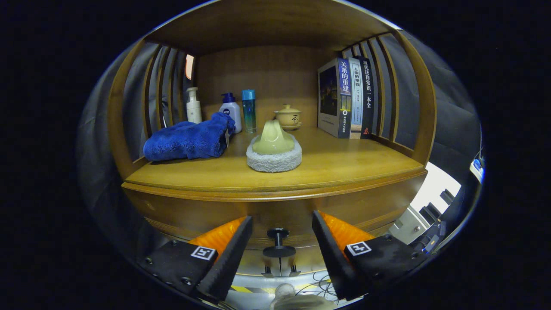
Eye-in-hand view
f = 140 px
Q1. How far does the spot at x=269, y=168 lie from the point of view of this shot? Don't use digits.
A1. Six inches.

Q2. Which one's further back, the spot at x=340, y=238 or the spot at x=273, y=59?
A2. The spot at x=273, y=59.

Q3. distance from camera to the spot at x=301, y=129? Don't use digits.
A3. Fifteen inches.

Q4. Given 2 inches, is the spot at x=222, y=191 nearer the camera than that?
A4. No.

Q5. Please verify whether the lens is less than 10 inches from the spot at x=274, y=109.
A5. No.

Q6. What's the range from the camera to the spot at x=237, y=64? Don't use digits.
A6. Thirteen inches.

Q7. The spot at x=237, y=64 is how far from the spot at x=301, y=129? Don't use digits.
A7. Thirteen inches.

